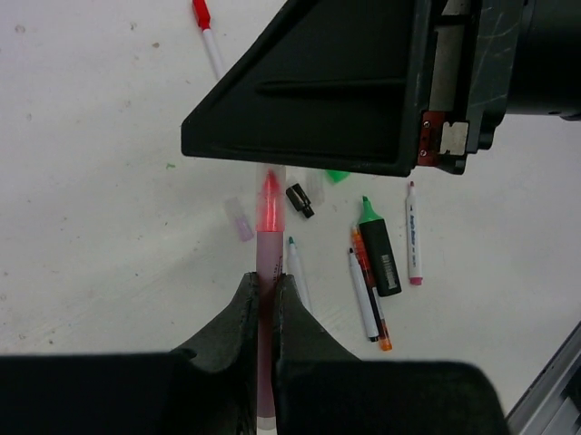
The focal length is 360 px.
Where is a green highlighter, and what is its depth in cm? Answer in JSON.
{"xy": [372, 224], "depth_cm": 34.3}
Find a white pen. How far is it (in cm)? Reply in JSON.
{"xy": [369, 323], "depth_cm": 32.3}
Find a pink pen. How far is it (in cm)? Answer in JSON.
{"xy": [270, 177], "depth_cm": 14.6}
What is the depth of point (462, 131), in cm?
10.1
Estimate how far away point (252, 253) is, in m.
0.31
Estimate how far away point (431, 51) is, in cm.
11.5
